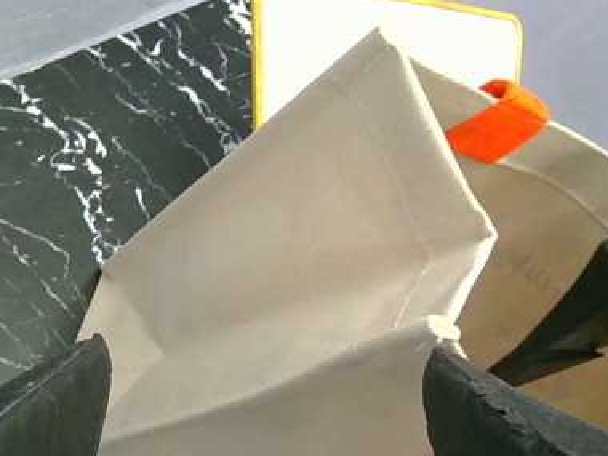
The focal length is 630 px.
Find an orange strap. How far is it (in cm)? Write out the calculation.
Position in the image: (493, 133)
Endpoints: (473, 157), (525, 90)
Size in the image = √((525 − 473)² + (157 − 90)²) = 85 px
Physical size ≈ 3.4 cm
Distance from the camera = focal length × physical size / size in the image = 630 × 3.4 / 85 = 25.2 cm
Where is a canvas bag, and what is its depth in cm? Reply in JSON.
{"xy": [272, 316], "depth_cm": 27.0}
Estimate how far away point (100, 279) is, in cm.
40.4
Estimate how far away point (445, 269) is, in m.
0.203
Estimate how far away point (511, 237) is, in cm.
33.8
